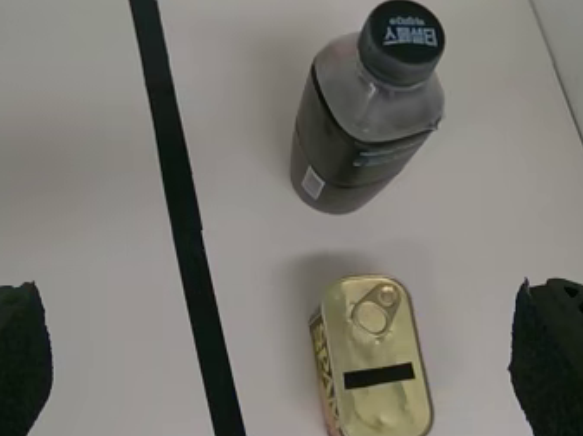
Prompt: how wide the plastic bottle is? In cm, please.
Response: 7 cm

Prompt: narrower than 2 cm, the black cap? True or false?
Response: False

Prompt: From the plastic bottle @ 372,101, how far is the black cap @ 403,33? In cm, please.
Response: 4 cm

